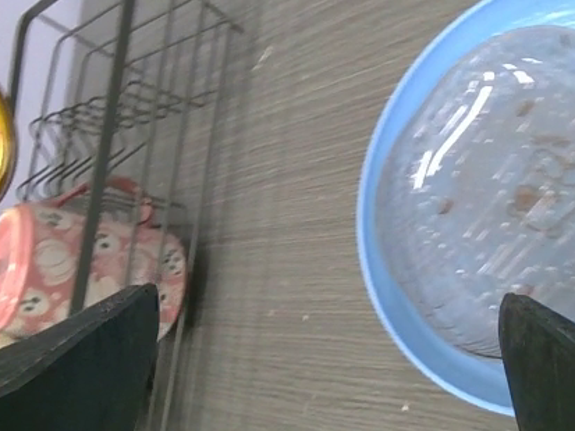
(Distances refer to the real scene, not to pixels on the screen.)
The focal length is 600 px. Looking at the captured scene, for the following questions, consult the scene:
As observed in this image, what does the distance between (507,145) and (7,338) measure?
338 millimetres

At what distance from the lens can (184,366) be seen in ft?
1.573

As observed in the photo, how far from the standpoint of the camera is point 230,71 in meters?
0.513

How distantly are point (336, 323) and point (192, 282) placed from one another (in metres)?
0.168

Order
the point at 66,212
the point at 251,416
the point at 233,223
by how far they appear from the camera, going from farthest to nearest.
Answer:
the point at 233,223, the point at 66,212, the point at 251,416

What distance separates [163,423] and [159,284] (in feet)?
0.406

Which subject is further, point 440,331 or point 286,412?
point 286,412

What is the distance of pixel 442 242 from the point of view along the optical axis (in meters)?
0.306

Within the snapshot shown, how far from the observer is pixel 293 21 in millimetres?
460

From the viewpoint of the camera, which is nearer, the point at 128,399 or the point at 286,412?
the point at 128,399

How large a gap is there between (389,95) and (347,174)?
0.181 feet

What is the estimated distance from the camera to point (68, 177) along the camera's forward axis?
0.748 metres

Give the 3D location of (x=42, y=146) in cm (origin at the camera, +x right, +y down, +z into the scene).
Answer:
(-32.1, -9.0, 82.3)

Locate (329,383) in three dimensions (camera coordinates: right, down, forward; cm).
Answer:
(2.5, 10.1, 35.7)

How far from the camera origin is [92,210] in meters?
0.391

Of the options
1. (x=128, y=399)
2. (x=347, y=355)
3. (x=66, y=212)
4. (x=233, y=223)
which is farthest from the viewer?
(x=233, y=223)

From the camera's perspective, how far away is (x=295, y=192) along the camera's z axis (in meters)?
0.416

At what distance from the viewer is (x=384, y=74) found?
1.226 feet

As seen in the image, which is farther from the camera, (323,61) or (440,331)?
(323,61)

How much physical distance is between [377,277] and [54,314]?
0.221 metres

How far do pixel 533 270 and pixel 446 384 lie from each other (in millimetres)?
65

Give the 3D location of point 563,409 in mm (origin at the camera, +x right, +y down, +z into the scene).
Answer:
(49, 35, 103)

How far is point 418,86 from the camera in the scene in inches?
12.43
